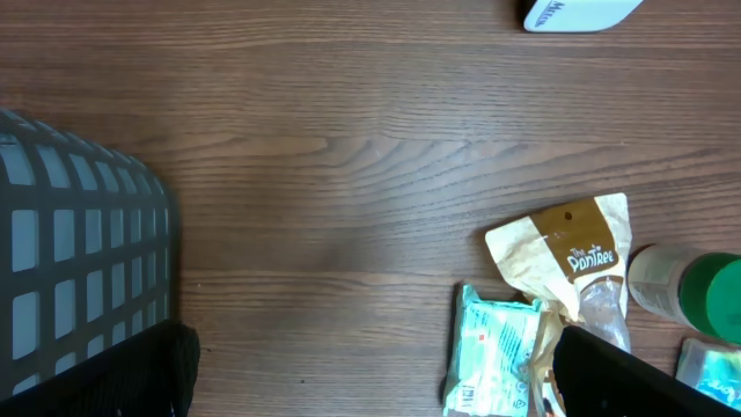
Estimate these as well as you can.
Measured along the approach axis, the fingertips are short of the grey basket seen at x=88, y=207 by 11 cm.
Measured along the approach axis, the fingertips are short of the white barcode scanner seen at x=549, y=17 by 29 cm.
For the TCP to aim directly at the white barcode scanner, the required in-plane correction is 15 cm right and 8 cm up.
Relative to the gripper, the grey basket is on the left.
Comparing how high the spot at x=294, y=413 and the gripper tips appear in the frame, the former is lower.
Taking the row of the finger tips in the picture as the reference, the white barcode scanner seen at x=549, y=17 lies above it.
